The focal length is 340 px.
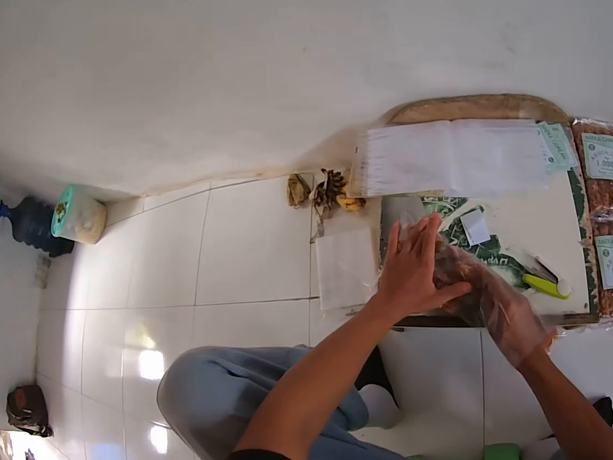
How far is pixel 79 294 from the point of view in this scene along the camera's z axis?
135.1 cm

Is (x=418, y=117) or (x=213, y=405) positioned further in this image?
(x=418, y=117)

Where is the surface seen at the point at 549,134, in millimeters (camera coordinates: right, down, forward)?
(453, -200, 500)

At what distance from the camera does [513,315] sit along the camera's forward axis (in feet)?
1.23

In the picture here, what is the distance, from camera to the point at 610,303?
1.281 feet

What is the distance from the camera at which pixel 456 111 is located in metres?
0.57

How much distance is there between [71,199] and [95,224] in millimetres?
192

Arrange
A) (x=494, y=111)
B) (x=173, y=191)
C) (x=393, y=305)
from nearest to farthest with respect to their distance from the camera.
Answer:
(x=393, y=305) < (x=494, y=111) < (x=173, y=191)

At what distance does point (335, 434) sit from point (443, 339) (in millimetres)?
360

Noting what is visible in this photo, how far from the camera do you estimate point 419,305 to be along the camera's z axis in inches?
18.68

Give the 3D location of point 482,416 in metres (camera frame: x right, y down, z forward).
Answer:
(0.353, 0.384, 0.541)

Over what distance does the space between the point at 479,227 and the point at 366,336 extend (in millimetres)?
287

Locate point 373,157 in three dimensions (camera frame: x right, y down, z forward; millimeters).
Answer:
(132, -147, 653)

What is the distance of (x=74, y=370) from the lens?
1185 mm

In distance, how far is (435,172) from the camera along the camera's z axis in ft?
1.93

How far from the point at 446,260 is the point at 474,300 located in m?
0.09

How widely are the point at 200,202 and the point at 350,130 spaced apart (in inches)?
25.12

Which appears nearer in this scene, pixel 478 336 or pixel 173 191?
pixel 478 336

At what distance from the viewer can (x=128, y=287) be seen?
116.3cm

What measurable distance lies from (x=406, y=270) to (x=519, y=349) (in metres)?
0.21

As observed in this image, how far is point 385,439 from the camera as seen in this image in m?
0.62

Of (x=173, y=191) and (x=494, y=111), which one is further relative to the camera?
(x=173, y=191)

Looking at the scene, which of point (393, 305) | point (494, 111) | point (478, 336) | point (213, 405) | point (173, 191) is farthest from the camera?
point (173, 191)
